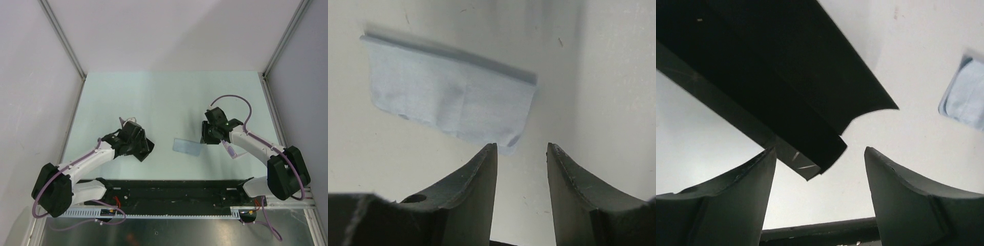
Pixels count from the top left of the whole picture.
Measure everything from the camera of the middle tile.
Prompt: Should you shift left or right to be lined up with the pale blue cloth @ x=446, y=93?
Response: left

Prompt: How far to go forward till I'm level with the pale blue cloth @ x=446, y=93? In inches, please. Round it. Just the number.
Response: 3

